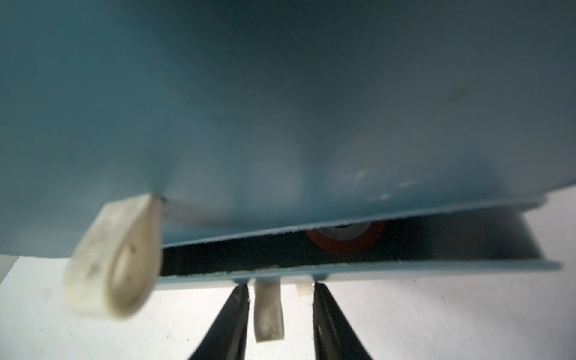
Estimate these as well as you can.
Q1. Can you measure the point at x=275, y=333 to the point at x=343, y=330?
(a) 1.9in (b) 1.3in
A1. b

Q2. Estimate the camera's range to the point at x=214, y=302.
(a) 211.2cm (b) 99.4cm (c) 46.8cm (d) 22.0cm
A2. d

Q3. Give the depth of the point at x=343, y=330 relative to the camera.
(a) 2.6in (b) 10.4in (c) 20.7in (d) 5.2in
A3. a

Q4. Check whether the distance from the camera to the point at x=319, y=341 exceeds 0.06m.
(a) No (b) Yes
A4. b

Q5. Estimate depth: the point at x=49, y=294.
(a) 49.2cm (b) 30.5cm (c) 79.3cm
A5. b

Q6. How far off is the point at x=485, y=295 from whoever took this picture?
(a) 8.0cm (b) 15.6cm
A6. b

